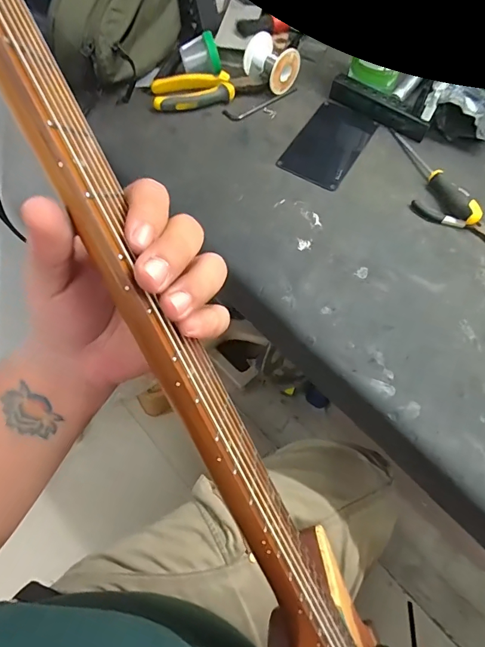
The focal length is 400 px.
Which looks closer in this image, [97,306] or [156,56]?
[97,306]

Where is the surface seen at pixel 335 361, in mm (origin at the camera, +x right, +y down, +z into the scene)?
(91, 36, 389)

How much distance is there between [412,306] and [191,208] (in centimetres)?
26.0

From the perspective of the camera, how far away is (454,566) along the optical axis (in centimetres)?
96.5

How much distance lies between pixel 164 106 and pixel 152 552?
1.740 feet

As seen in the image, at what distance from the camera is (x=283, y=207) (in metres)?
0.470

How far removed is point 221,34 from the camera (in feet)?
1.902

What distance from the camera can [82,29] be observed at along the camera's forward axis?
1.492ft

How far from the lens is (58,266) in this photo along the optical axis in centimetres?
20.1

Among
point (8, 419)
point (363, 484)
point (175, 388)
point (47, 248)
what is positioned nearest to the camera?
point (47, 248)

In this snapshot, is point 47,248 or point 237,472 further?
point 237,472

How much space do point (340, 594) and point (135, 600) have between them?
0.192m

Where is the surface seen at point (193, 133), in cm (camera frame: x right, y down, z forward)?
(-6.2, -24.2, 51.2)

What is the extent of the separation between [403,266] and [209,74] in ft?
1.210

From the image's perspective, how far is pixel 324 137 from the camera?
0.558 m

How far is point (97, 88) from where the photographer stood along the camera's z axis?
51.1cm

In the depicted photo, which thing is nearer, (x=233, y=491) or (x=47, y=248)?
(x=47, y=248)

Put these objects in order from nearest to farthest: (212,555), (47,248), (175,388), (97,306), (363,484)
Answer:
(47,248)
(175,388)
(97,306)
(212,555)
(363,484)

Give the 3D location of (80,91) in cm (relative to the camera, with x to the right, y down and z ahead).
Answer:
(-20.2, -29.0, 50.2)

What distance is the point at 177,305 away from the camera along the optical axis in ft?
0.656

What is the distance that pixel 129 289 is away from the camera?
19.3 cm

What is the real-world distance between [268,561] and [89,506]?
1.072 meters

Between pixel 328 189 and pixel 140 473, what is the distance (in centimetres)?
100.6
